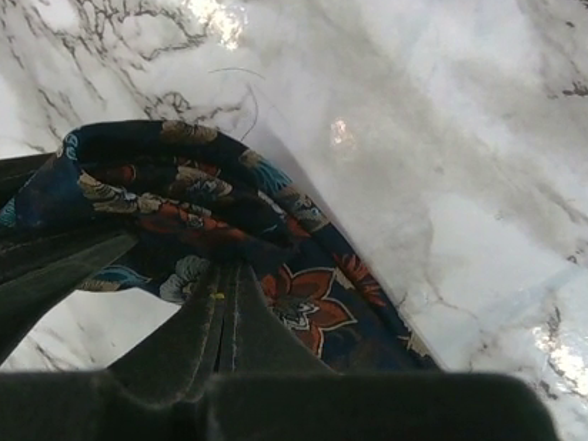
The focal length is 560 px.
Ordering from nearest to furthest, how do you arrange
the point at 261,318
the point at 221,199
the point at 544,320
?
the point at 261,318
the point at 221,199
the point at 544,320

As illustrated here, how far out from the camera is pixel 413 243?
0.17 m

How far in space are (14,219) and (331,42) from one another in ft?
0.31

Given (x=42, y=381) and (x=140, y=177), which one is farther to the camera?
(x=140, y=177)

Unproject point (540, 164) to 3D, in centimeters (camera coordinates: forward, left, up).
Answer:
(14.9, -6.3, 1.4)

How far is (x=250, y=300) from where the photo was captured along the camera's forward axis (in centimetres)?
11.4

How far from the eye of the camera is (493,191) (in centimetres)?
15.5

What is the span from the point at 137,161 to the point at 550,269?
11.3 cm

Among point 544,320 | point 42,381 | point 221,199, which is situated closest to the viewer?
point 42,381

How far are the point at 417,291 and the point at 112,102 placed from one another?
0.388ft

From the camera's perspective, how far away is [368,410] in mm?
33

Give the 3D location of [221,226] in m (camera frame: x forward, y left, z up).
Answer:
(0.133, 0.017, -0.001)

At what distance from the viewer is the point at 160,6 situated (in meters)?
0.17

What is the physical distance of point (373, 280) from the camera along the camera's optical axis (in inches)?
6.81

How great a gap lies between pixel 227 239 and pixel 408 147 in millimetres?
59

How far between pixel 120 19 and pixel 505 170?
0.414 feet

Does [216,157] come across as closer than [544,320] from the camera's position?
Yes

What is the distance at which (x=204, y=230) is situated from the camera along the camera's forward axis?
131mm

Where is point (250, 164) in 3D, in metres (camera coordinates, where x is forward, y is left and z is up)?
(0.144, 0.011, 0.014)

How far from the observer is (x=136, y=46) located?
0.581 ft

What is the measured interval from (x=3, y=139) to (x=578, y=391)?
0.21 meters

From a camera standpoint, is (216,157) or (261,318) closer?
(261,318)

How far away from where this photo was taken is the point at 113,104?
0.19 m
